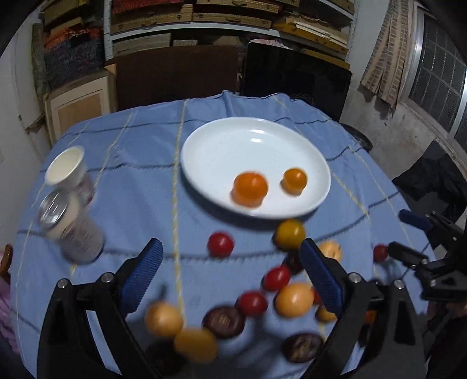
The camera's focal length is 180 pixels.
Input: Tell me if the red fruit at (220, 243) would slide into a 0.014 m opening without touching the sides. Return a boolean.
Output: false
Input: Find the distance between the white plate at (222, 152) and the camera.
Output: That's 32.6 cm.
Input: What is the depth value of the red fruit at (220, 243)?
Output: Depth: 19.2 cm.
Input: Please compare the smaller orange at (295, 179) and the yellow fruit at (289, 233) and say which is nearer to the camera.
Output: Pretty sure it's the yellow fruit.
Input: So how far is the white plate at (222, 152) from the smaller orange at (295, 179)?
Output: Roughly 14.4 cm.
